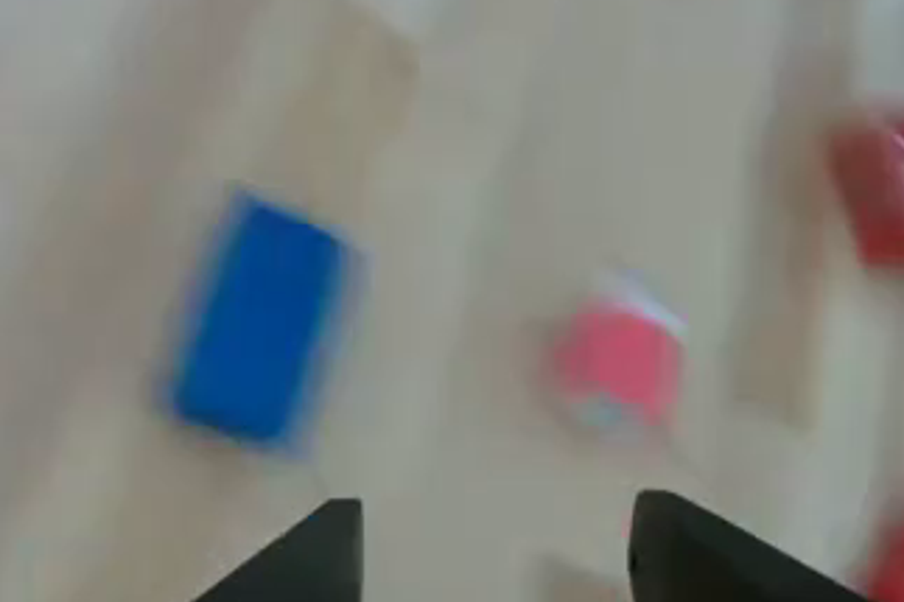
The red block near (902, 163) is fixed in place; which horizontal direction should the blue block near (247, 368) be shifted to reach it?
A) left
B) right
-> B
Which is true of the red block near (902, 163) compared with the blue block near (247, 368): it is farther from the camera, or it is closer to the camera?
A) farther
B) closer
-> A
For moving the red block near (902, 163) to the blue block near (247, 368), state the direction in the image: up or down.
A) down
B) up
-> A
Given a 7 cm finger opening, is the blue block near (247, 368) too wide?
A) Yes
B) No
-> B
